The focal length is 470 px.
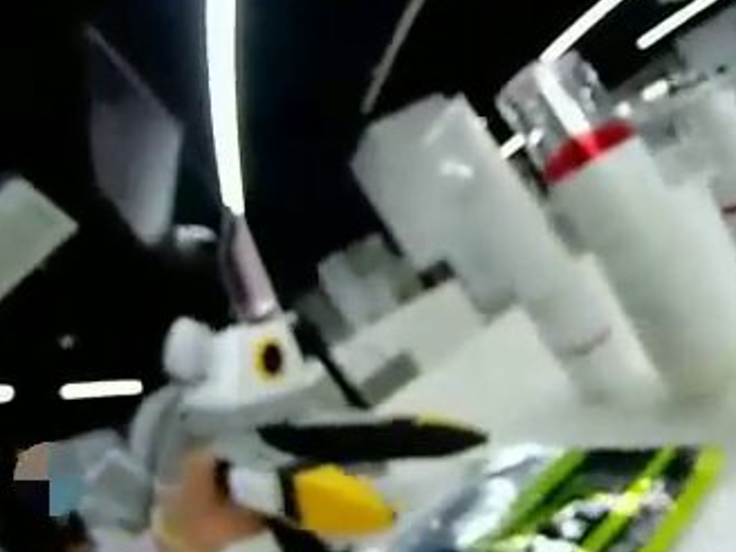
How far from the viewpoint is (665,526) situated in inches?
4.51

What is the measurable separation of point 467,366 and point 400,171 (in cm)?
440.1

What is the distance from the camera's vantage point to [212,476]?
10.85 inches

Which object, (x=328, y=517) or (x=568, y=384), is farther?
(x=568, y=384)

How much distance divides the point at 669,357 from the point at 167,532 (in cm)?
33.1

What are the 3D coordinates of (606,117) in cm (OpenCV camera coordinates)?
(9.8, -7.3, 18.0)

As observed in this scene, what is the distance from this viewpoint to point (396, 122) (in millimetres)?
4755

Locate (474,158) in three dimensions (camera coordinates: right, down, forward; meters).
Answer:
(0.055, -0.065, 0.249)

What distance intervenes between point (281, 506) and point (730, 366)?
0.667 ft

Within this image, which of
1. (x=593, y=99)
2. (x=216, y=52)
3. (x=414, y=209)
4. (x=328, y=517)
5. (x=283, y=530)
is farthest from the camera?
(x=414, y=209)

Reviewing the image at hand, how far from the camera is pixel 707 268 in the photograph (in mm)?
170

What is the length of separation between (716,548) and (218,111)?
339.5 cm

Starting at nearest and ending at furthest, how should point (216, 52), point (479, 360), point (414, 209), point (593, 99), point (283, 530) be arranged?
point (593, 99) < point (283, 530) < point (479, 360) < point (216, 52) < point (414, 209)

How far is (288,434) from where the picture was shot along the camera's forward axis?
28.7 centimetres

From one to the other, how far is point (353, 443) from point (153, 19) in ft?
8.992

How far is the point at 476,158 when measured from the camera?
24.8 centimetres

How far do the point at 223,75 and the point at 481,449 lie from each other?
294.7 cm

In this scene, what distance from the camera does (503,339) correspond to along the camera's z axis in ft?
1.765

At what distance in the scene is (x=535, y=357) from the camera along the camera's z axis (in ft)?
1.312

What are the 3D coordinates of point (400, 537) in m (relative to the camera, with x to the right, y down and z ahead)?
(0.014, 0.145, 0.238)

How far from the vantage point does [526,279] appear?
0.256 meters

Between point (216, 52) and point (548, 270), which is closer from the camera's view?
point (548, 270)

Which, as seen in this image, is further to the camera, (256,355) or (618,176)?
(256,355)
